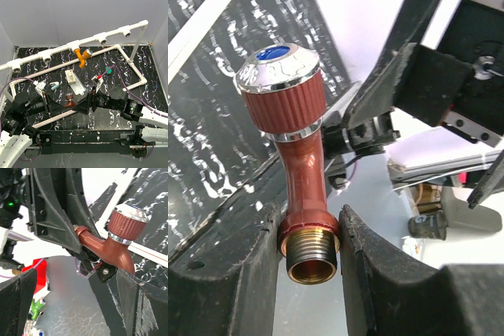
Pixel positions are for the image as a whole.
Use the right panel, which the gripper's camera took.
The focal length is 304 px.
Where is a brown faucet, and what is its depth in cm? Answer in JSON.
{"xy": [300, 175], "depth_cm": 14.5}
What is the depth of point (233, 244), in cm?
8.5
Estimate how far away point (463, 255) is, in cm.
292.7
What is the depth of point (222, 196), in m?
0.395
